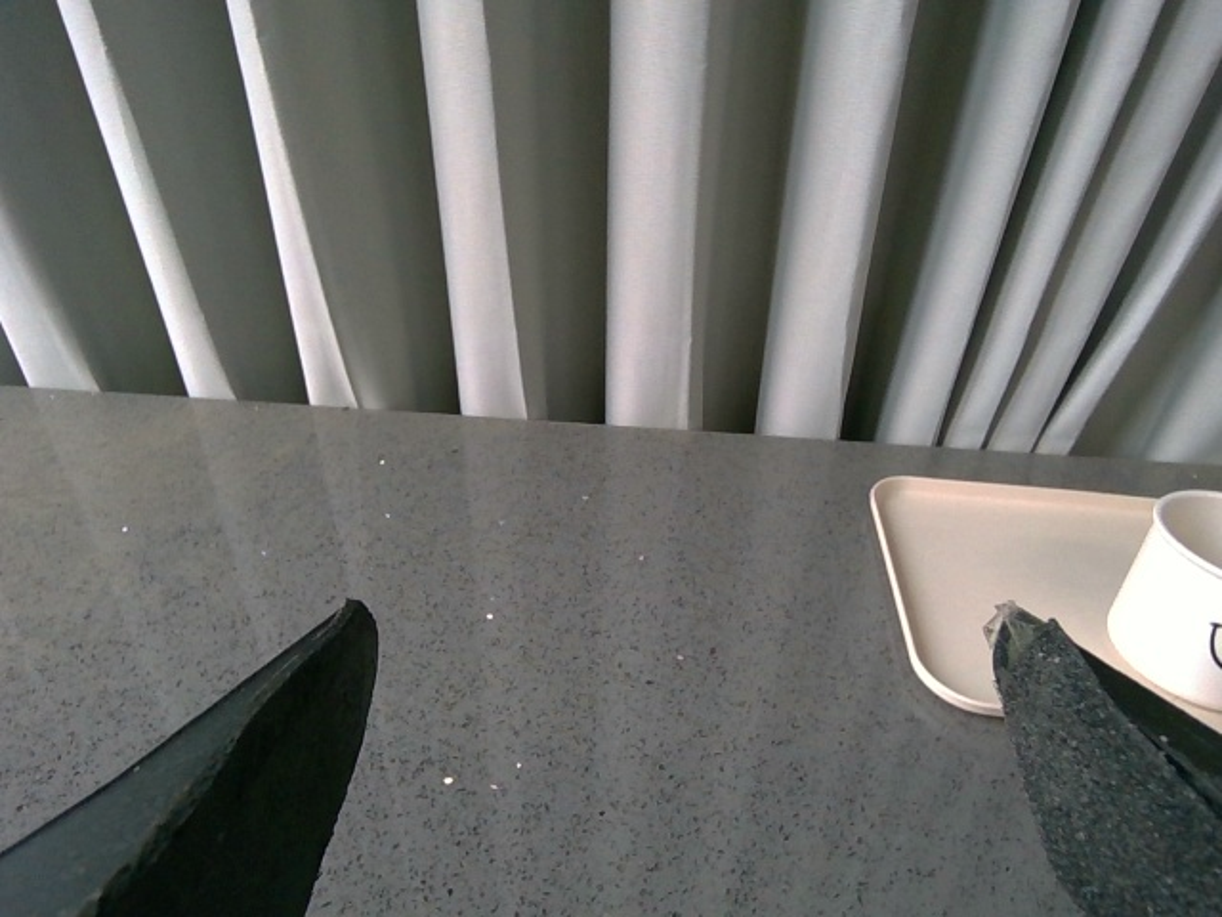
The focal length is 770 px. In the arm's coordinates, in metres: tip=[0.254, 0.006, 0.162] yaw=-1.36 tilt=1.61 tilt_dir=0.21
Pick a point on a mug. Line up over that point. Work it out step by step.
Mug: at (1165, 619)
Going straight down, the gripper lands: below the picture
Gap right in the picture: about 0.277 m
Gap up in the picture: about 0.220 m
Picture right, in the arm's axes = (cos(yaw), sin(yaw)) = (cos(-1.36), sin(-1.36)) = (0.209, -0.978)
Picture up, in the arm's axes = (-sin(yaw), cos(yaw)) = (0.978, 0.209)
Move = gap right * picture right + gap up * picture up = 0.277 * (0.209, -0.978) + 0.220 * (0.978, 0.209) = (0.273, -0.225) m
Target = tip + move = (0.254, 0.006) + (0.273, -0.225) = (0.527, -0.219) m
Distance to move = sqrt(0.273^2 + (-0.225)^2) = 0.354 m
Lined up to begin with (within 0.02 m)? 0.354 >= 0.02, so no
